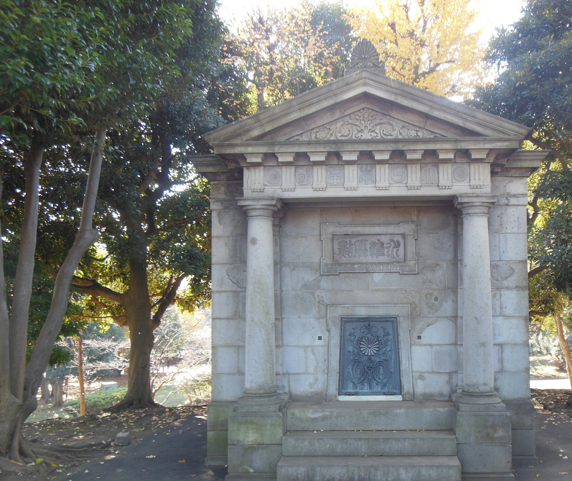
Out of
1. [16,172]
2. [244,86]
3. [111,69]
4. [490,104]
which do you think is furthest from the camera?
[244,86]

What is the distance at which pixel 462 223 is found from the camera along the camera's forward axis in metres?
8.18

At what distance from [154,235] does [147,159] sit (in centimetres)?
210

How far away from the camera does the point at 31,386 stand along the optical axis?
326 inches

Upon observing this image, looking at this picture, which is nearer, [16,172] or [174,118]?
[16,172]

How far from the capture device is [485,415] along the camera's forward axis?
23.1ft

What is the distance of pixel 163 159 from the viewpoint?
1435 centimetres

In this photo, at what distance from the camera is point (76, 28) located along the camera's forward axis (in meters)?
6.73

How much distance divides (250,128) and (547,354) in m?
36.9

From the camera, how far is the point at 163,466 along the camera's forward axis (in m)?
8.02

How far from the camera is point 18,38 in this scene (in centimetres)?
573

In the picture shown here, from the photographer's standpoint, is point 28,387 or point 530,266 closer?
point 28,387

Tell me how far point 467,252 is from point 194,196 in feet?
28.3

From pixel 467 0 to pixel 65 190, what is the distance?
15.3m

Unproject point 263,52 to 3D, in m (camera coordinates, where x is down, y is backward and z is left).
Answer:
(-7.73, -19.75, 0.92)

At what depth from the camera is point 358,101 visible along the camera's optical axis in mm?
7645

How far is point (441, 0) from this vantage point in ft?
55.4

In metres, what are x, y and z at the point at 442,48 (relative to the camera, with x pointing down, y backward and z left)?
(-6.96, -17.41, -5.66)

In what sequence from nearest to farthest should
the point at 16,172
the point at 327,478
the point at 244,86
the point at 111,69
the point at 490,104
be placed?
the point at 327,478
the point at 111,69
the point at 16,172
the point at 490,104
the point at 244,86

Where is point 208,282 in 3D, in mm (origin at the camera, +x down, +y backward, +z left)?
(1217, -13883, 2221)

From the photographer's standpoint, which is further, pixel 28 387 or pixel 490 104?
pixel 490 104

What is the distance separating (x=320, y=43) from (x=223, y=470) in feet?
59.8

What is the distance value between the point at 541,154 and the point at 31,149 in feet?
27.7
